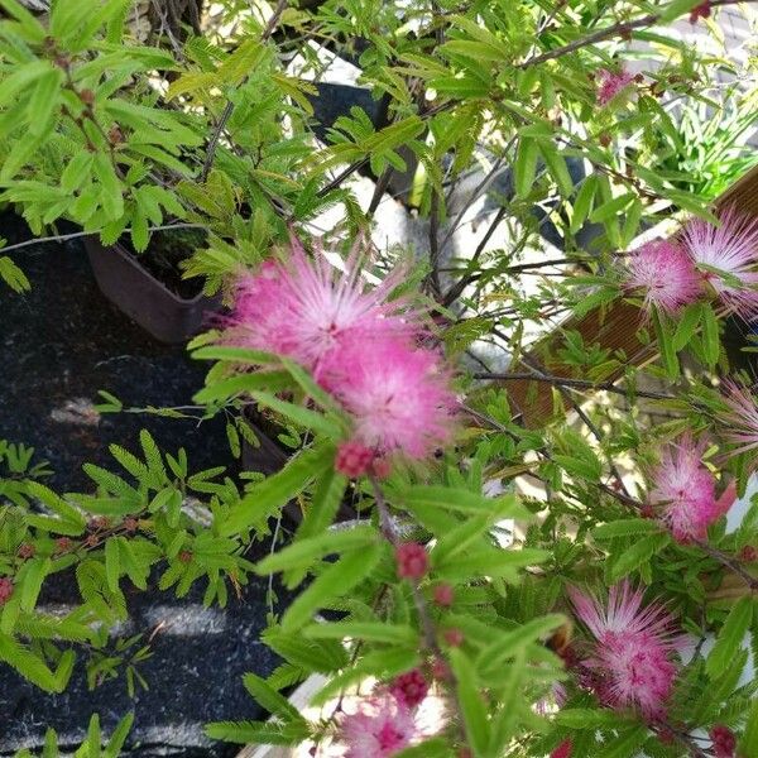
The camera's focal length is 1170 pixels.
is the plant pot located at 145,294 more distant from the lens than the pink powderpuff flower located at 316,308
Reply YES or NO.
YES

What distance is the plant stem located at 417,598 from the camera at?
Roughly 370 mm from the viewpoint.

how far the green leaf located at 463,500 from the plant stem located at 417,598
I'd say 34 mm.

I need to know if the flower cluster located at 350,354 is closer than 700 mm to the camera. Reply YES or NO.
YES

Which of these is closer to the viewer: the surface at 689,505 or the green leaf located at 463,500?
Closer: the green leaf located at 463,500

Where along the depth axis is the surface at 385,216, counting from the camera?
Depth: 1094 mm.

Please estimate how far the surface at 689,505 lies from the pink powderpuff flower located at 316,308.
Roughly 210 mm in a straight line.

